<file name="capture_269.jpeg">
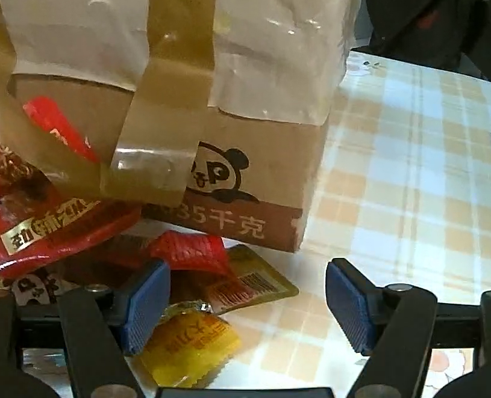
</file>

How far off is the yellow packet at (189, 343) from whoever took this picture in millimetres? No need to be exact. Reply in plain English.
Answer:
188 millimetres.
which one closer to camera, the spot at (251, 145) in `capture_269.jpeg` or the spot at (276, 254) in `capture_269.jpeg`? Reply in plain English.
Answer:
The spot at (251, 145) in `capture_269.jpeg`, I think.
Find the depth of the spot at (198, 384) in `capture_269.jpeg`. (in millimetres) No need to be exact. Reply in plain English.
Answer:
Somewhere near 186 millimetres.
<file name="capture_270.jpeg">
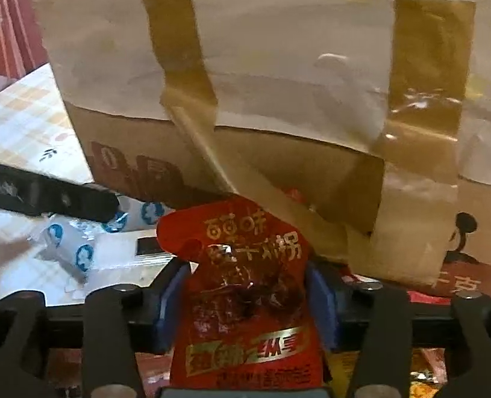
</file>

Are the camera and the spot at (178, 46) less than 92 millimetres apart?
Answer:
No
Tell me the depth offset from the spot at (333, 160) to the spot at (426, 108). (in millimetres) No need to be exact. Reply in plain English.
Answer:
Approximately -38 millimetres.
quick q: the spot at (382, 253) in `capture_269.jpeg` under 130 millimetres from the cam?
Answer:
No
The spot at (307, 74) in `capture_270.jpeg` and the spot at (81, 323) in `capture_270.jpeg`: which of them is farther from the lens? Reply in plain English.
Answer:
The more distant is the spot at (307, 74) in `capture_270.jpeg`.
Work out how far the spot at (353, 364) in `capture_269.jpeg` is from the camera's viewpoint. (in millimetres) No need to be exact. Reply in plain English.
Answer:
I'd say 196 millimetres.
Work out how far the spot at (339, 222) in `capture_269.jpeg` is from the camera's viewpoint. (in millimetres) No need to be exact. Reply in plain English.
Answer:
Estimated at 262 millimetres.
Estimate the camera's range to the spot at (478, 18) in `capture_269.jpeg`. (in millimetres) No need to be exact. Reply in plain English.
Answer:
1082 millimetres.
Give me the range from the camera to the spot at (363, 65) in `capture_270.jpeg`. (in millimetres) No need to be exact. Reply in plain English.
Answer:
About 157 millimetres.
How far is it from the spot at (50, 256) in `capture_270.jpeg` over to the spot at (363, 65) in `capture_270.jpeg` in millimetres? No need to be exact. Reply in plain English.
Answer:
Close to 239 millimetres.
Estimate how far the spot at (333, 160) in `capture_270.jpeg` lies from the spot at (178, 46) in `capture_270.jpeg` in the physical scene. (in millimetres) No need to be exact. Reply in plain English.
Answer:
About 87 millimetres.
